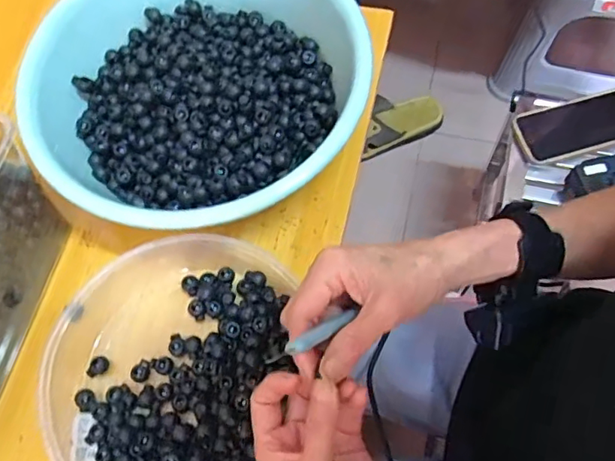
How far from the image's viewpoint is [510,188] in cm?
73.1

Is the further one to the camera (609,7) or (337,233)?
(609,7)

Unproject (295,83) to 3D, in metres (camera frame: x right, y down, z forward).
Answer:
(-0.011, -0.135, 0.508)

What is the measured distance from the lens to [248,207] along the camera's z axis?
421 mm

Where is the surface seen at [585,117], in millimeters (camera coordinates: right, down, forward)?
(375, -152, 733)

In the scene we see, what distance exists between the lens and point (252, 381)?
0.43 m

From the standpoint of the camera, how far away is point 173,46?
54.2 centimetres

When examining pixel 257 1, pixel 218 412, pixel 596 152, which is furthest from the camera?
pixel 596 152

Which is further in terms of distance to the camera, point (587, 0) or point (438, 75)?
point (438, 75)

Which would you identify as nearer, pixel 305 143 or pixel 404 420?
pixel 305 143

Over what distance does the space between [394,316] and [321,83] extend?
28.7 cm

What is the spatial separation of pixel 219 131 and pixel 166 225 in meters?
0.12

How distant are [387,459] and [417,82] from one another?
0.87 metres

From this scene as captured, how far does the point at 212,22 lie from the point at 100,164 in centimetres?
18.2

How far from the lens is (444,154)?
1.08 metres

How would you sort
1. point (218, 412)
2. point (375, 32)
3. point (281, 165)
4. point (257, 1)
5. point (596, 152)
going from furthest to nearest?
point (596, 152) → point (375, 32) → point (257, 1) → point (281, 165) → point (218, 412)

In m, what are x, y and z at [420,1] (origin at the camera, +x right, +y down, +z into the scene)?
(0.270, -0.546, 1.316)

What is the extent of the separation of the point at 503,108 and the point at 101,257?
912mm

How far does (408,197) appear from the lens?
1.07 meters

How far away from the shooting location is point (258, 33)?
55.5cm

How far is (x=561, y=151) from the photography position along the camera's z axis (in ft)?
2.37

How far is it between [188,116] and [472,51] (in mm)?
1058

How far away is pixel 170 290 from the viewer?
1.629 ft
